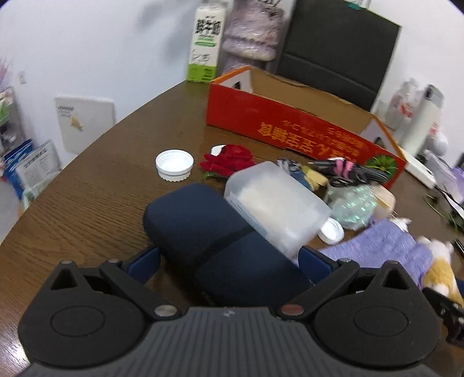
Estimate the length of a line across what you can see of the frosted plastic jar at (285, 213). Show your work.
True span ≈ 9.0 cm
Endpoints: (236, 172), (314, 237)
Span in pixels = √((314 - 236)² + (237 - 172)²) = 102 px
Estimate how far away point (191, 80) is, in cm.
51.0
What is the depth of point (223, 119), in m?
0.318
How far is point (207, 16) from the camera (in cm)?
39.0
